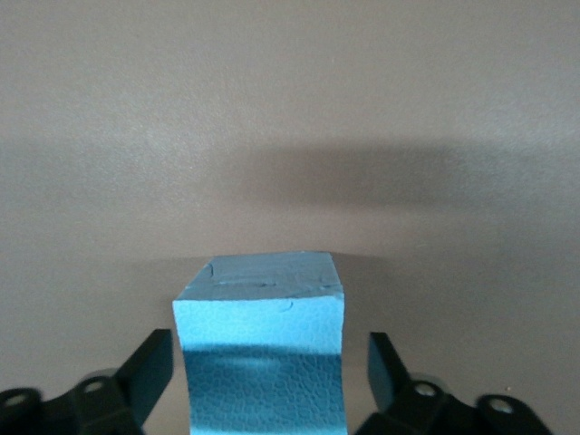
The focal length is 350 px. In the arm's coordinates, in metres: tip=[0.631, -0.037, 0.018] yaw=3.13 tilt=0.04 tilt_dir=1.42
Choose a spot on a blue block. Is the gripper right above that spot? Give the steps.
Blue block: at (261, 349)
Spot straight below the gripper: (270, 354)
Offset right in the picture ~ 0.001 m
Offset up in the picture ~ 0.026 m
Picture right, in the arm's axes = (cos(yaw), sin(yaw)) = (cos(3.13), sin(3.13)) = (-1.000, 0.012)
Picture up, in the arm's axes = (-sin(yaw), cos(yaw)) = (-0.012, -1.000)
Move = offset right * picture right + offset up * picture up = 0.001 * (-1.000, 0.012) + 0.026 * (-0.012, -1.000) = (-0.001, -0.026) m
Goal = tip + move = (0.631, -0.037) + (-0.001, -0.026) = (0.630, -0.063) m
Distance to move = sqrt((-0.001)**2 + (-0.026)**2) = 0.026 m
Lined up (within 0.02 m)? 0.026 >= 0.02, so no
